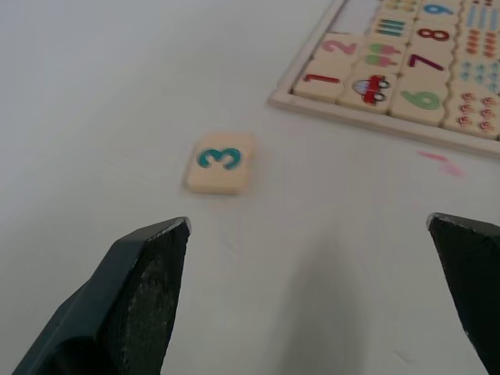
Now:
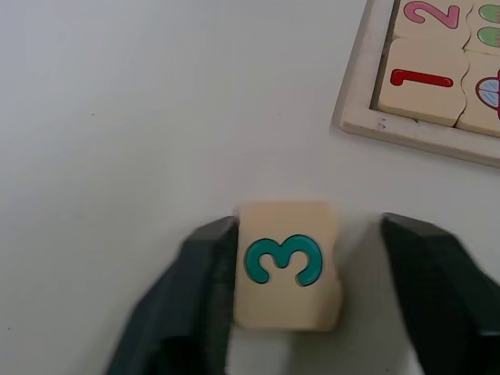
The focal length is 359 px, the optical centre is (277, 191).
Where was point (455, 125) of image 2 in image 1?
[336, 102]
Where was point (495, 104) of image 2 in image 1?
[363, 93]
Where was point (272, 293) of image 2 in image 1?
[210, 172]
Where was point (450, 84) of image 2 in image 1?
[337, 82]
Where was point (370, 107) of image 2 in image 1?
[289, 93]
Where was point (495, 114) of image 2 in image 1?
[361, 97]
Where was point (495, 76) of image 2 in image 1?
[367, 79]
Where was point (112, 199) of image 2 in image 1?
[130, 129]
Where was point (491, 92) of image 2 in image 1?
[362, 87]
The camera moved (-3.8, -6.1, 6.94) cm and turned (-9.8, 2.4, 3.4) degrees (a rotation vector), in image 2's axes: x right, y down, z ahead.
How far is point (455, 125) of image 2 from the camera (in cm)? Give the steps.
Same point in image 1: (336, 102)
Lens distortion: small
With the camera's turn undone = (336, 102) rotated by (9.8, -2.4, -3.4) degrees = (316, 31)
Parallax in x = 316 − 455 = -139 px
Pixels from centre = 316 − 277 = 39 px
Depth = (focal length × move right − pixels from centre × move ahead) ÷ parallax = (359 × (-3.8) − 39 × 6.94) ÷ (-139) = (-1364.2 − 270.66) ÷ (-139) = -1634.86 ÷ (-139) = 11.8 cm
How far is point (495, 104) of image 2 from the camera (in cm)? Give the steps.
Same point in image 1: (363, 93)
Lens distortion: small
With the camera's turn undone = (363, 93) rotated by (9.8, -2.4, -3.4) degrees = (344, 19)
Parallax in x = 344 − 495 = -151 px
Pixels from centre = 344 − 277 = 67 px
Depth = (focal length × move right − pixels from centre × move ahead) ÷ parallax = (359 × (-3.8) − 67 × 6.94) ÷ (-151) = (-1364.2 − 464.98) ÷ (-151) = -1829.18 ÷ (-151) = 12.1 cm
